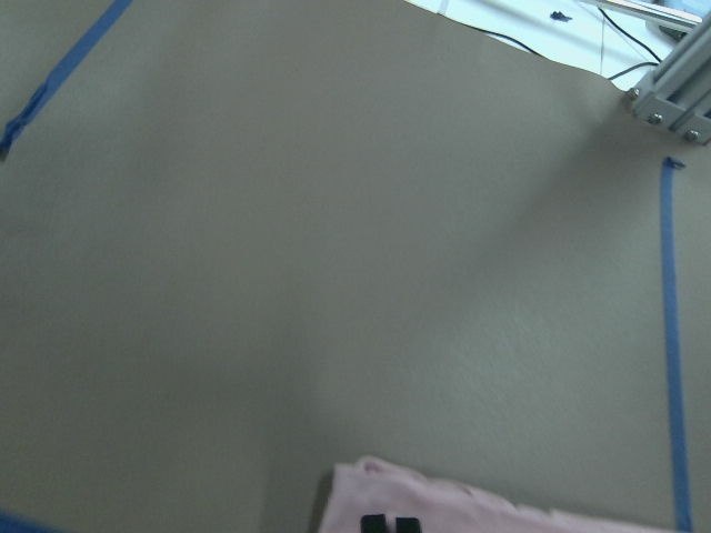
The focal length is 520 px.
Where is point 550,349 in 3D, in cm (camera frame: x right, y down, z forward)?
(11.1, 4.5, 29.5)

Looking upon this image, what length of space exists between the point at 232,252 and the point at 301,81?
0.452ft

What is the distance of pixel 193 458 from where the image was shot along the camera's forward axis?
227 mm

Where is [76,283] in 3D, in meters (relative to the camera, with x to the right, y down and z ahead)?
(-0.136, 0.007, 0.250)

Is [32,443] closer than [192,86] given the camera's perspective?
Yes

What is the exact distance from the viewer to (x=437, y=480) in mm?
247

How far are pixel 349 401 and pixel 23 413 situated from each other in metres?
0.14

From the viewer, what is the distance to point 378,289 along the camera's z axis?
0.29m

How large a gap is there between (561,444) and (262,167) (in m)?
0.23

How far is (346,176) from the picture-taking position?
1.044 feet

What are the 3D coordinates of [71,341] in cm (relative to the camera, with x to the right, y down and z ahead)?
(-13.1, 3.3, 23.8)

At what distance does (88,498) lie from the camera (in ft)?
0.69

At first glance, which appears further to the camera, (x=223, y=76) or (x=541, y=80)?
(x=541, y=80)

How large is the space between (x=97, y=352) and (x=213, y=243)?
78 millimetres

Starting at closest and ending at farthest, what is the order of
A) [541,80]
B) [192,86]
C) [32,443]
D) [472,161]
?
[32,443]
[192,86]
[472,161]
[541,80]

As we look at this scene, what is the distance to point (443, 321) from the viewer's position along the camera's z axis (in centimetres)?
28.7

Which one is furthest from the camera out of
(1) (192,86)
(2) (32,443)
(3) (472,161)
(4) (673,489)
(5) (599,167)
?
(5) (599,167)

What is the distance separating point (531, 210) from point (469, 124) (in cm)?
7.6

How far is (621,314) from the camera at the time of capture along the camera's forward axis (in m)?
0.32

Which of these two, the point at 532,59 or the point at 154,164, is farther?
the point at 532,59

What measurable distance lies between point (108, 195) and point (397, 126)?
0.18m

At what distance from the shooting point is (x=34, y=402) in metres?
0.22

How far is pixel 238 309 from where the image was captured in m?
0.26
